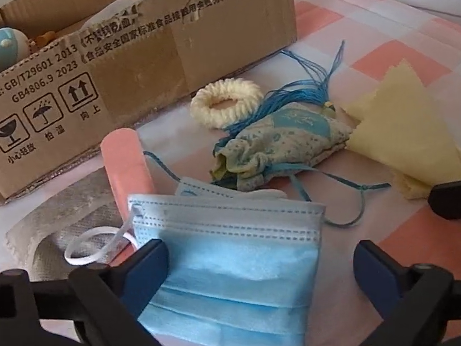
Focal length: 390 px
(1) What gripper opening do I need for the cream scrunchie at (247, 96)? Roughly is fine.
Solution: ~4 centimetres
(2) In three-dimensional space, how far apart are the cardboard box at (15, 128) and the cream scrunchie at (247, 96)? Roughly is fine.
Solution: ~15 centimetres
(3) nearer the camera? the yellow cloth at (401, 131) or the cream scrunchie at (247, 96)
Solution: the yellow cloth
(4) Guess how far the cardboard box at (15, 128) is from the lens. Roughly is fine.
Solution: ~19 centimetres
